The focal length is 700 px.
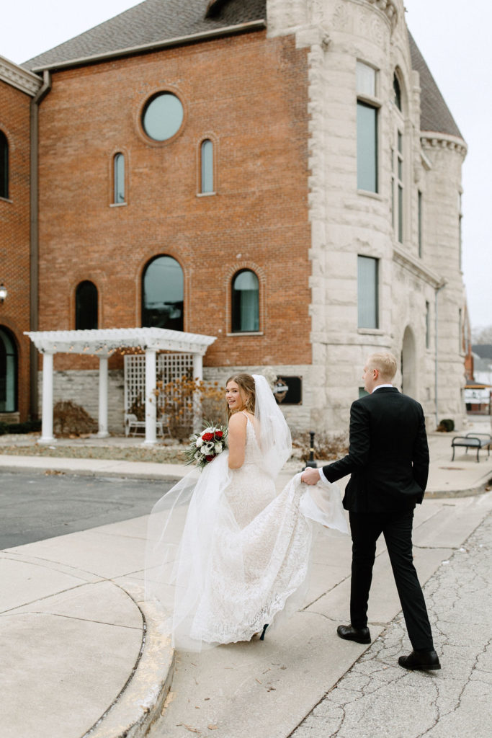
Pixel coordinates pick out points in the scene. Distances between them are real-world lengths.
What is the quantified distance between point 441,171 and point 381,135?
11.0 m

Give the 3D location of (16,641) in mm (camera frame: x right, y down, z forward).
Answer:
(-1431, 1693, 4336)

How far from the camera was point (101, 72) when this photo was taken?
23.5m

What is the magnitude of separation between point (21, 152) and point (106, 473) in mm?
14532

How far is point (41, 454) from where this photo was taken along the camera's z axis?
1691cm

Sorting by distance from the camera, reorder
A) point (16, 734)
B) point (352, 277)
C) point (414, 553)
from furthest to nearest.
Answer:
point (352, 277) > point (414, 553) > point (16, 734)

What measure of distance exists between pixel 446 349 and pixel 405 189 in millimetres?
8269

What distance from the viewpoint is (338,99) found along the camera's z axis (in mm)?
21000

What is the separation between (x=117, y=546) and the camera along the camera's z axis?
7418 mm

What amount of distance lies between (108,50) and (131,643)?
23564mm

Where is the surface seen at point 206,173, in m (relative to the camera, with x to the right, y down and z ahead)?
(-1.26, -6.23, 22.19)

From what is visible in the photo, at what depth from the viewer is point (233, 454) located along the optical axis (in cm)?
488

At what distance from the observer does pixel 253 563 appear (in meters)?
4.75

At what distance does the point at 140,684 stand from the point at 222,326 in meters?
17.9

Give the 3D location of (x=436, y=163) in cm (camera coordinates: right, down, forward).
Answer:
(882, -950, 3228)

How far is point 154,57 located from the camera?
2280cm

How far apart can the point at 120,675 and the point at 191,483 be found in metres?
4.22

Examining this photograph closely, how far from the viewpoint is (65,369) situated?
23.9 metres

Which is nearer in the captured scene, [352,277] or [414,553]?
[414,553]

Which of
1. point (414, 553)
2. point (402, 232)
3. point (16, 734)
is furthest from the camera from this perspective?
point (402, 232)

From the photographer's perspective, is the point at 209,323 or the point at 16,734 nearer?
the point at 16,734

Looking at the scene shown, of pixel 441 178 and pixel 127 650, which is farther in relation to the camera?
pixel 441 178

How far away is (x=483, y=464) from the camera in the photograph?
16.4 metres
